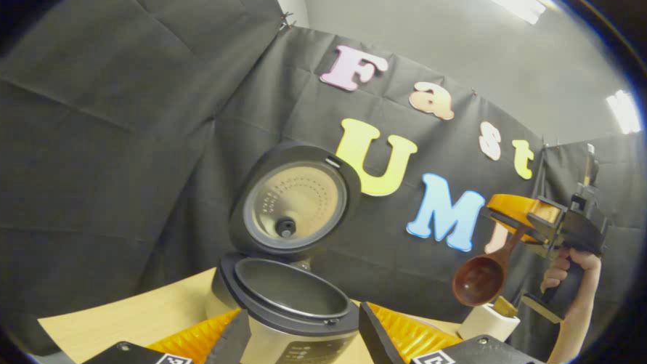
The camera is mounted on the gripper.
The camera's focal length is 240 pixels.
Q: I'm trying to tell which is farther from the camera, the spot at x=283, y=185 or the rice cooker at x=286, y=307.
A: the spot at x=283, y=185
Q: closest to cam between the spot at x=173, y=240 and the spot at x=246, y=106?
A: the spot at x=173, y=240
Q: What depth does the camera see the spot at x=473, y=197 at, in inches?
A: approximately 38.3 inches
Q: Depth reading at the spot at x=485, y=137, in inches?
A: approximately 42.5 inches
